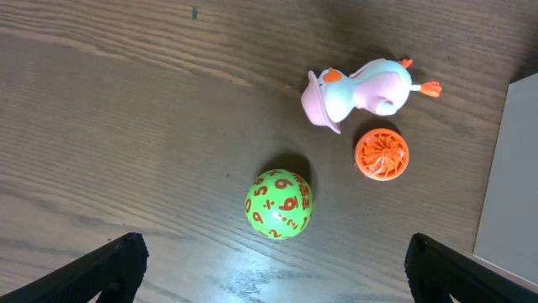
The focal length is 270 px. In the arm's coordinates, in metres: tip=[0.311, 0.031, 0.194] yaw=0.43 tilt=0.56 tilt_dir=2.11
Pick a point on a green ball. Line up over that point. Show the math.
Green ball: at (279, 201)
Where the gripper would land: (280, 206)
Gap right in the picture ≈ -0.001 m
Gap up in the picture ≈ 0.005 m
Picture right, in the arm's axes = (cos(yaw), sin(yaw)) = (cos(0.43), sin(0.43)) = (0.909, 0.417)
Picture up, in the arm's axes = (-sin(yaw), cos(yaw)) = (-0.417, 0.909)
Move = gap right · picture right + gap up · picture up = -0.001 · (0.909, 0.417) + 0.005 · (-0.417, 0.909) = (-0.003, 0.004) m
New position = tip + move = (0.311, 0.031) + (-0.003, 0.004) = (0.308, 0.035) m
Distance to move = √((-0.003)² + 0.004²) = 0.005 m
Lined up before moving (within 0.02 m)? 0.005 < 0.02, so yes
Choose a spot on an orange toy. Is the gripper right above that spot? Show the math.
Orange toy: at (382, 150)
Where the gripper would land: (280, 206)
Gap right in the picture ≈ 0.099 m
Gap up in the picture ≈ 0.053 m
Picture right, in the arm's axes = (cos(yaw), sin(yaw)) = (cos(0.43), sin(0.43)) = (0.909, 0.417)
Picture up, in the arm's axes = (-sin(yaw), cos(yaw)) = (-0.417, 0.909)
Move = gap right · picture right + gap up · picture up = 0.099 · (0.909, 0.417) + 0.053 · (-0.417, 0.909) = (0.068, 0.089) m
New position = tip + move = (0.311, 0.031) + (0.068, 0.089) = (0.379, 0.120) m
Distance to move = √(0.068² + 0.089²) = 0.112 m
Lined up (within 0.02 m)? 0.112 ≥ 0.02, so no
